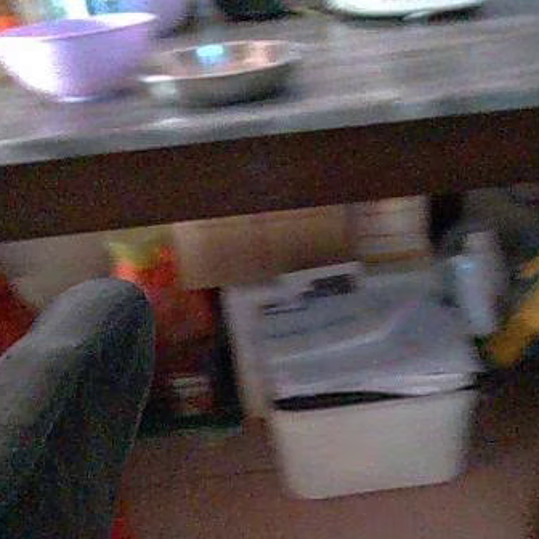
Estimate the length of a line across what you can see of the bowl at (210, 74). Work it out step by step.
True span ≈ 12.2 cm
Endpoints: (146, 79), (293, 68)
Span in pixels = sqrt((293 - 146)^2 + (79 - 68)^2) = 147 px
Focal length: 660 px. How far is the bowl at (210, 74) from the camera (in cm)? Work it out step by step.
Depth = focal length * true span / span in pixels = 660 * 12.2 / 147 = 54.8 cm
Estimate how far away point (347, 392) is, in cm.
95.0
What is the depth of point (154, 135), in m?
0.51
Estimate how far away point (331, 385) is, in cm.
94.9
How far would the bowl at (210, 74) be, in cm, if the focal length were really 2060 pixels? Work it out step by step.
Depth = focal length * true span / span in pixels = 2060 * 12.2 / 147 = 171.0 cm
